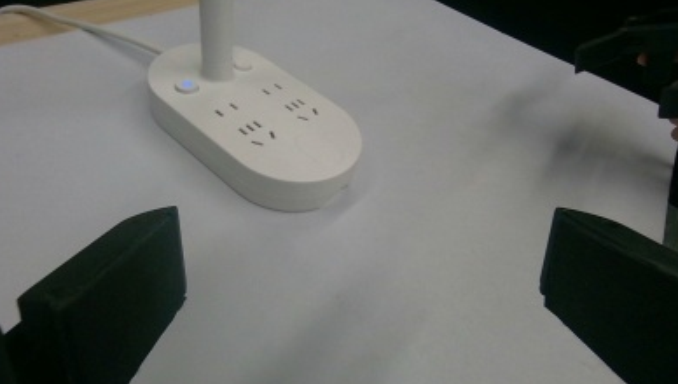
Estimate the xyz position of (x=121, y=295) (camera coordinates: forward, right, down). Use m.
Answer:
(0.065, -0.038, 0.018)

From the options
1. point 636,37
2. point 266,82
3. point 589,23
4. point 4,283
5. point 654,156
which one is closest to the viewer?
point 4,283

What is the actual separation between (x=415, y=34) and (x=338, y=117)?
26.2cm

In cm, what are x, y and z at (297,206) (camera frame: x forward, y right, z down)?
(24.6, -2.7, 1.0)

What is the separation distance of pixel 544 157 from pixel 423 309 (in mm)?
219

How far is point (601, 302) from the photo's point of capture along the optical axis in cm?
7.4

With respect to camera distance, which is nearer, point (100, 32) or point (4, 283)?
point (4, 283)

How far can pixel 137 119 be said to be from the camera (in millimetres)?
277

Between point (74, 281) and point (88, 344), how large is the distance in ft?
0.033

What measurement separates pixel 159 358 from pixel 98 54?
27.2cm

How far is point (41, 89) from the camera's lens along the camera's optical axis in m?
0.277

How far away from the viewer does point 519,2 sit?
2.029 feet

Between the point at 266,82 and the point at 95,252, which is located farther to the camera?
the point at 266,82

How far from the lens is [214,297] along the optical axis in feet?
0.662

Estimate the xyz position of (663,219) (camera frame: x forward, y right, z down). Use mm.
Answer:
(334, 280, 23)

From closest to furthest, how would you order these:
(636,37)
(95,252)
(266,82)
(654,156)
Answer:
1. (95,252)
2. (266,82)
3. (636,37)
4. (654,156)

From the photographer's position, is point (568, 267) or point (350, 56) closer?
point (568, 267)

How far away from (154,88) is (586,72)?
52.4 centimetres

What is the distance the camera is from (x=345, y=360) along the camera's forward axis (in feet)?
0.639

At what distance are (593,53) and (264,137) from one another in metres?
0.288

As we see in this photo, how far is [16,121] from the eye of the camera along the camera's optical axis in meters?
0.253

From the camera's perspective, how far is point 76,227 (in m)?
0.210

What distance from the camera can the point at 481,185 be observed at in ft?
1.023
